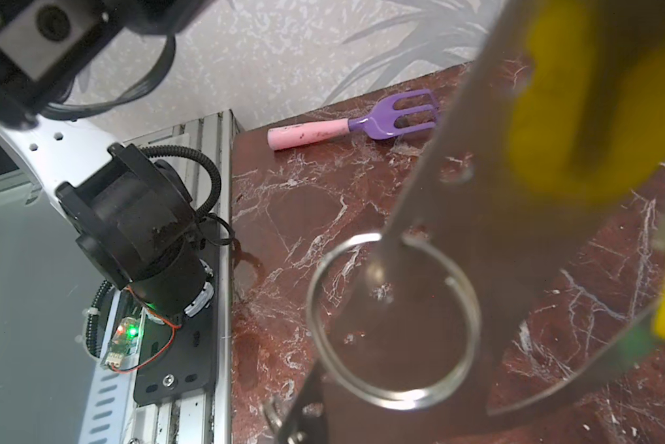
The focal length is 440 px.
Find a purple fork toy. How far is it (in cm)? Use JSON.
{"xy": [292, 136], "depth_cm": 54.7}
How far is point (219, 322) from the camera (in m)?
0.41
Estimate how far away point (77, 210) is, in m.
0.31
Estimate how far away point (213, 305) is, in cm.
41.3
